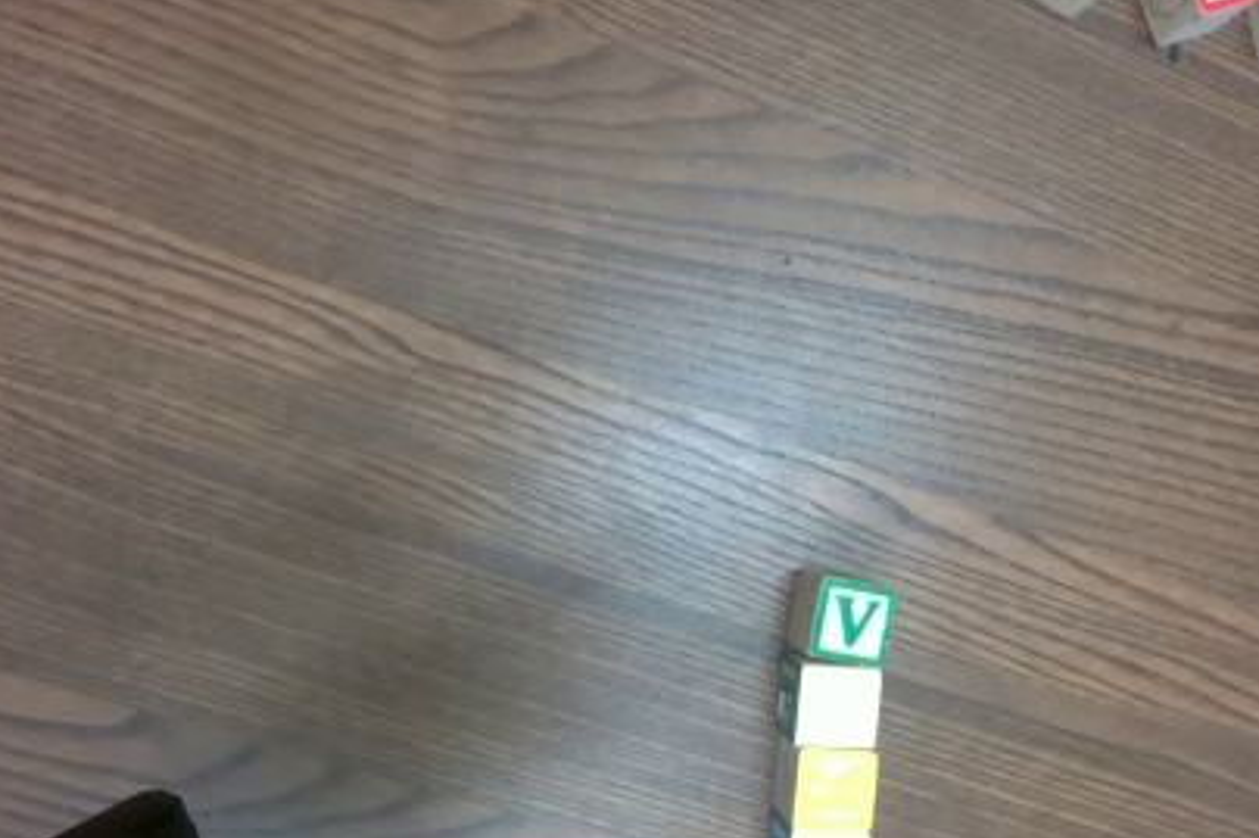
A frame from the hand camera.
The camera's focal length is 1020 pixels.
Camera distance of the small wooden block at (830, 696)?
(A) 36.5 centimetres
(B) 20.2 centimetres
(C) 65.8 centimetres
A
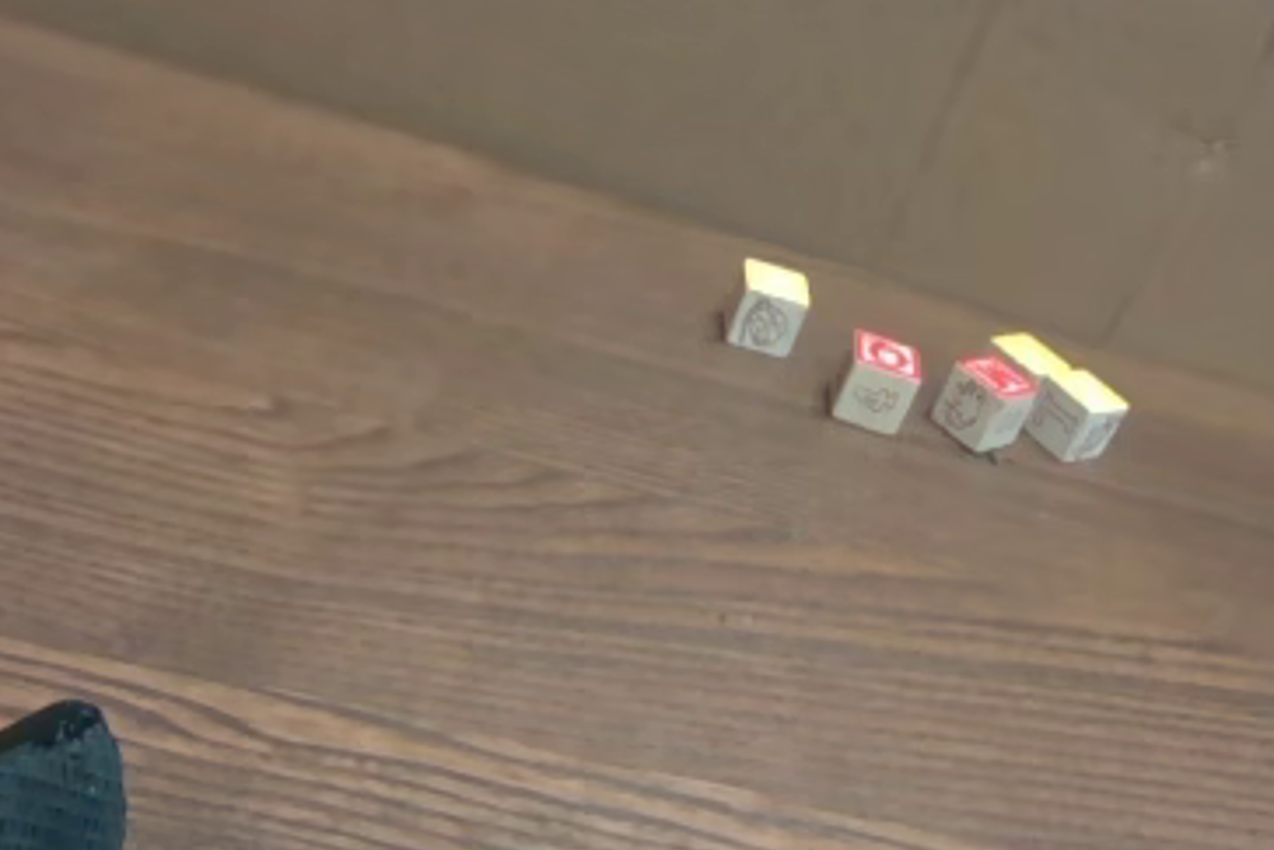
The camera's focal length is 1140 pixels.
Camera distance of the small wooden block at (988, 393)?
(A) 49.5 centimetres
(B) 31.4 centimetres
A
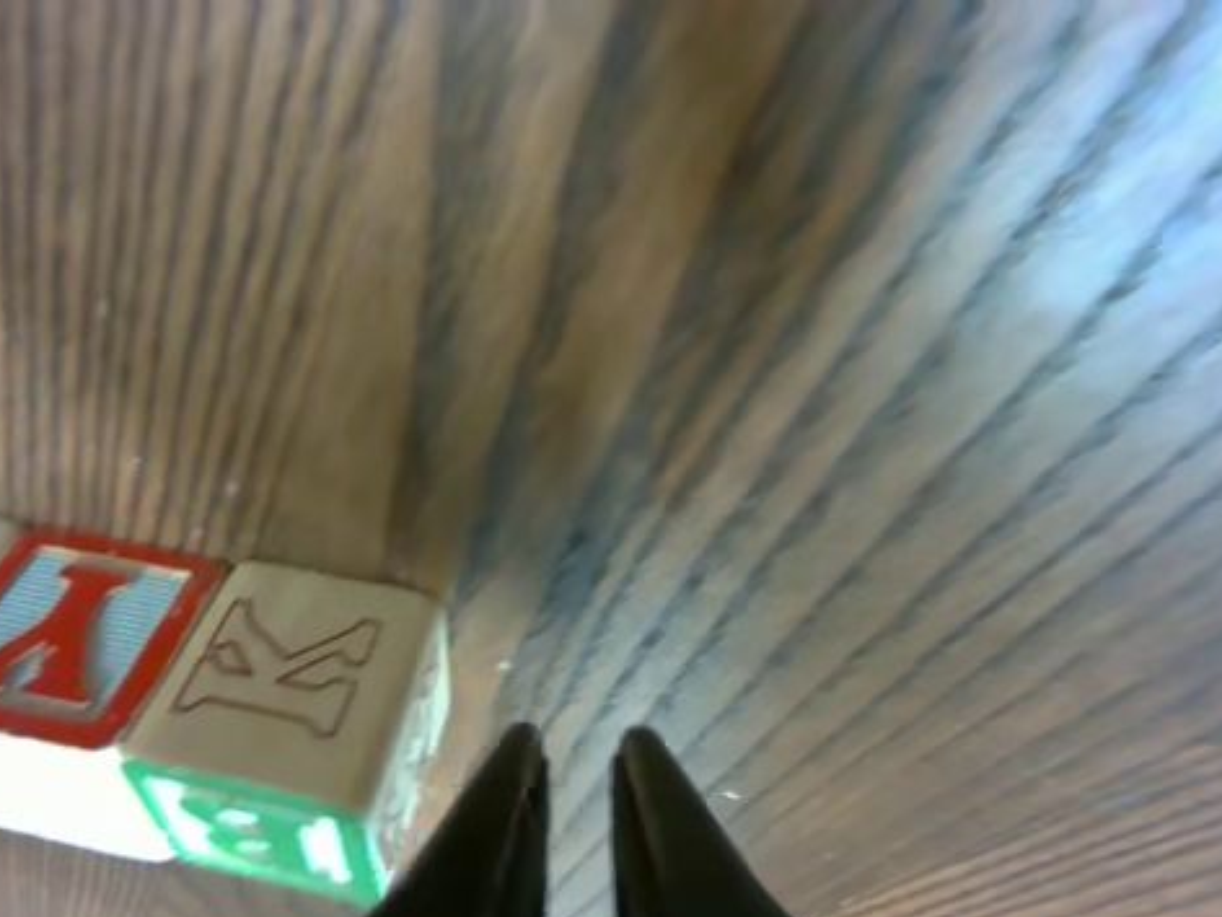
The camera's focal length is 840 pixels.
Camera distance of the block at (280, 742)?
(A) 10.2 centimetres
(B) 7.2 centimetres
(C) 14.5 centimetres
A
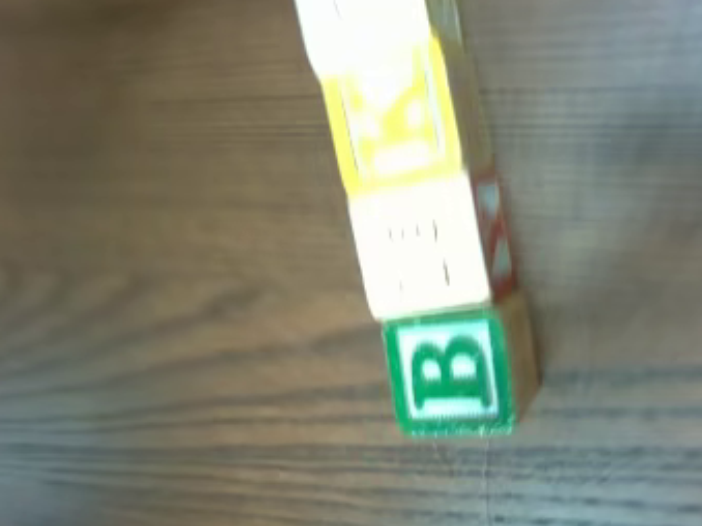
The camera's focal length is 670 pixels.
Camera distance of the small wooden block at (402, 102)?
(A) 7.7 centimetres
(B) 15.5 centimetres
B
